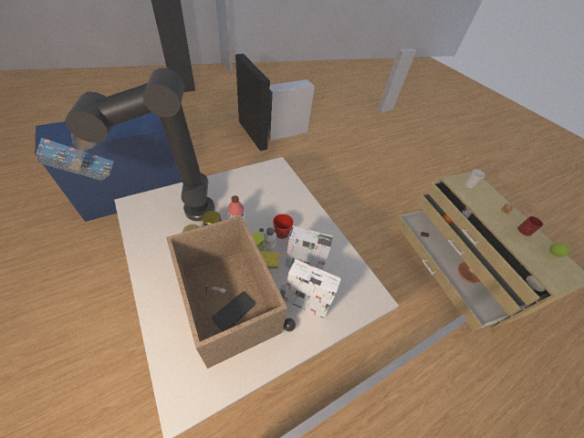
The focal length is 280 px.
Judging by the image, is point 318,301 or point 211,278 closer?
point 318,301

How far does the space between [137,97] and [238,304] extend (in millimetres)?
740

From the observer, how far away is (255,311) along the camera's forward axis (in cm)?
100.6

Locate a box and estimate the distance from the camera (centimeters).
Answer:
[310, 288], 90.2 centimeters

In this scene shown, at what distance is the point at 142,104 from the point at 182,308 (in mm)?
681

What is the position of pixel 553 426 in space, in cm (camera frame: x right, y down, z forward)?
(131.7, 104.5, 140.3)

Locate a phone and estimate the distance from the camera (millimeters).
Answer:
(234, 311), 991 millimeters

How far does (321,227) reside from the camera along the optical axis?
1.29m

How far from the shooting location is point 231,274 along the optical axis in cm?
109.2

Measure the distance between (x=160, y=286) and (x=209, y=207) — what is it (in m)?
0.40

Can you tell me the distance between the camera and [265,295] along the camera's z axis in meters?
0.97

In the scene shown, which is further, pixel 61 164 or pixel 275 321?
pixel 61 164

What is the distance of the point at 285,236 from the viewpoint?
121.8 cm

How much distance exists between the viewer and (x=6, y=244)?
1752mm

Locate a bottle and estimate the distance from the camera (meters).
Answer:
(269, 239), 1.121 meters

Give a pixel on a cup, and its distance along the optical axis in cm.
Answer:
(282, 224), 124.9 cm

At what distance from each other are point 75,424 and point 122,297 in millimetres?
590

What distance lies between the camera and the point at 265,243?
1142 mm

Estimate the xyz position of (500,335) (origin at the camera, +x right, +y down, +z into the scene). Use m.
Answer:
(1.260, 0.703, 1.684)

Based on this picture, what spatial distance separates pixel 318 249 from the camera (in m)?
1.00
